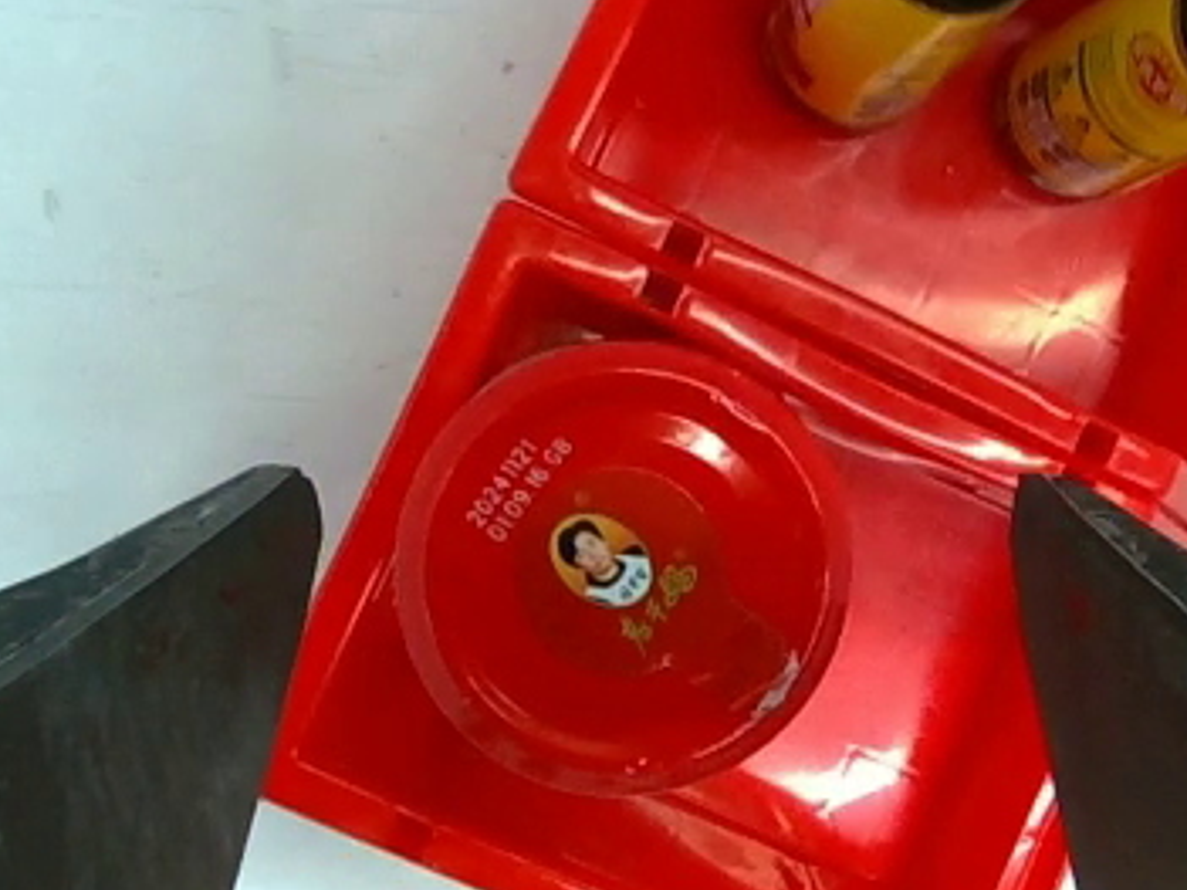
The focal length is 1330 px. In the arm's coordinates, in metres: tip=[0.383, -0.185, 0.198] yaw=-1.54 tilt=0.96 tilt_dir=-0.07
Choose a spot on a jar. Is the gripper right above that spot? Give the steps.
Jar: pixel (620, 563)
Where the gripper would land: (629, 486)
Offset right in the picture ≈ 0.000 m
Offset up in the picture ≈ -0.011 m
Picture right, in the arm's axes = (cos(yaw), sin(yaw)) = (cos(-1.54), sin(-1.54)) = (0.031, -1.000)
Picture up, in the arm's axes = (-sin(yaw), cos(yaw)) = (1.000, 0.031)
Move = offset right · picture right + offset up · picture up = 0.000 · (0.031, -1.000) + (-0.011) · (1.000, 0.031) = (-0.011, 0.000) m
Target = tip + move = (0.383, -0.185) + (-0.011, 0.000) = (0.372, -0.185) m
Distance to move = √((-0.011)² + 0.000²) = 0.011 m
Lined up (within 0.02 m)? 0.011 < 0.02, so yes
